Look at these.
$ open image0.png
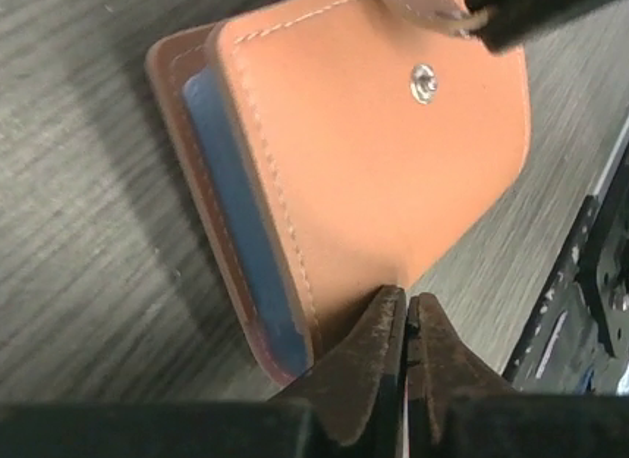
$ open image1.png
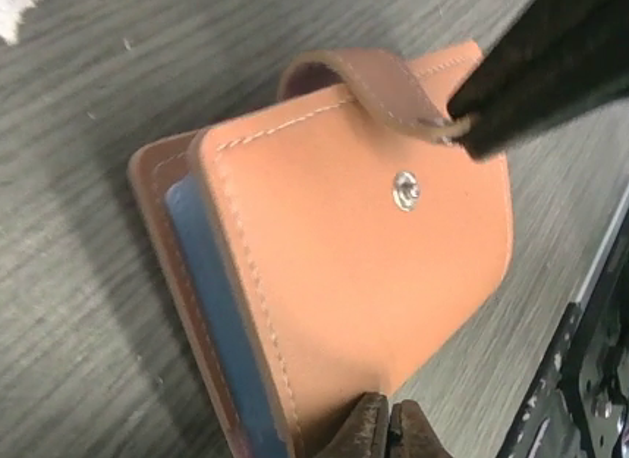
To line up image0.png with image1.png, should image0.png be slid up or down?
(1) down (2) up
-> (1) down
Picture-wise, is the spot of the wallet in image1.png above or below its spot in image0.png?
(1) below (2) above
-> (1) below
